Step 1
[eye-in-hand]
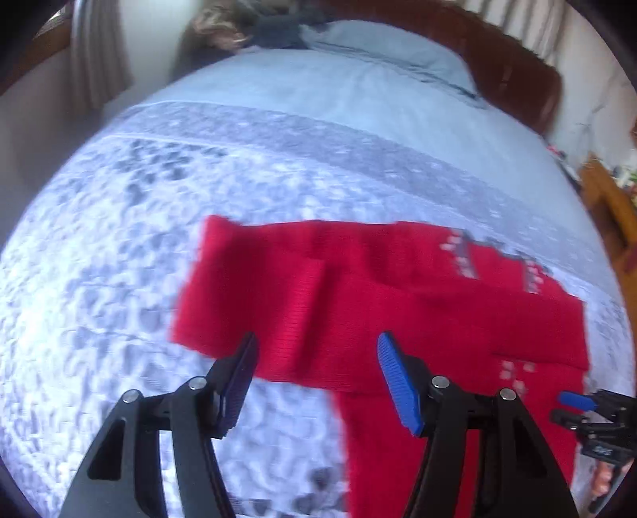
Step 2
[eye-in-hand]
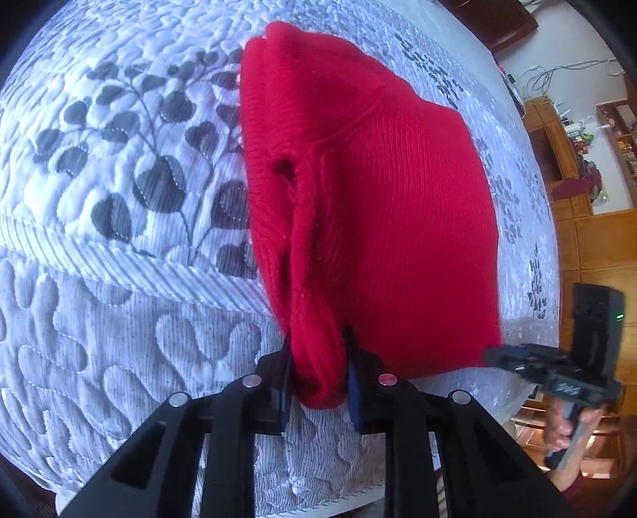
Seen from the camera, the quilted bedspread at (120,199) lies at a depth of 8 cm.
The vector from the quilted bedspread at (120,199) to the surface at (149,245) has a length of 3 cm.
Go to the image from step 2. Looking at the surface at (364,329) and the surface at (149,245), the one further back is the surface at (364,329).
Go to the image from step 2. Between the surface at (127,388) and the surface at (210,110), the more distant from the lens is the surface at (210,110).
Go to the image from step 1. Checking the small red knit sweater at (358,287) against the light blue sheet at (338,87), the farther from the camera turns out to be the light blue sheet.
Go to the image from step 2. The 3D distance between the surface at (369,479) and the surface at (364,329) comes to 14 cm.
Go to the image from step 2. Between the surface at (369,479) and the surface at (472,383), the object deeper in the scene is the surface at (472,383).
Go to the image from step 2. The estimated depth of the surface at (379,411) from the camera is 6 cm.
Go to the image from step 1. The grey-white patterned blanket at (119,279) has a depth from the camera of 18 cm.
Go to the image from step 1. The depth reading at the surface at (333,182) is 31 cm.
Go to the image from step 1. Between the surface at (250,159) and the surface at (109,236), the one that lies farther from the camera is the surface at (250,159).
